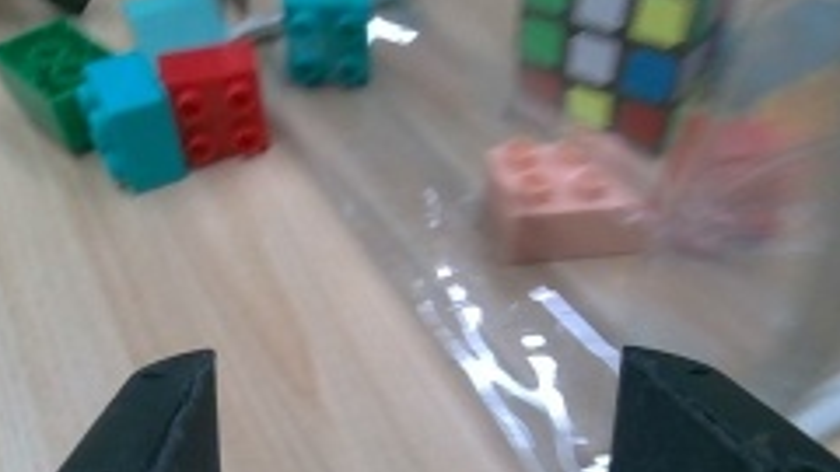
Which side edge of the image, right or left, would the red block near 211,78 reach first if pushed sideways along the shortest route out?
left

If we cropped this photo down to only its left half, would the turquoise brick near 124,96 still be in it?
yes

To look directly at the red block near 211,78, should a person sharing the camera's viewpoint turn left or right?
left

